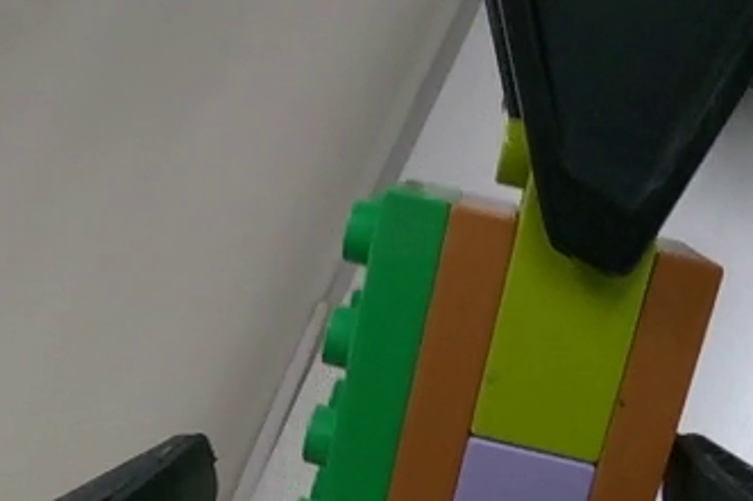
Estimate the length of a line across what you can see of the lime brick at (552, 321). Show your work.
True size ≈ 1.9 cm
Opposite edges: (500, 310), (628, 339)
Apparent size = sqrt((628 - 500)^2 + (339 - 310)^2) = 131 px
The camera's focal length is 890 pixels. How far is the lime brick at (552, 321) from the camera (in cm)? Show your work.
Depth = focal length * true size / apparent size = 890 * 1.9 / 131 = 12.9 cm
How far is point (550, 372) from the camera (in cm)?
12.7
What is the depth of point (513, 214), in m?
0.123
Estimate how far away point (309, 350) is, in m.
0.568
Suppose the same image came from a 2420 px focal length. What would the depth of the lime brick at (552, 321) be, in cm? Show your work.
Depth = focal length * true size / apparent size = 2420 * 1.9 / 131 = 35.1 cm
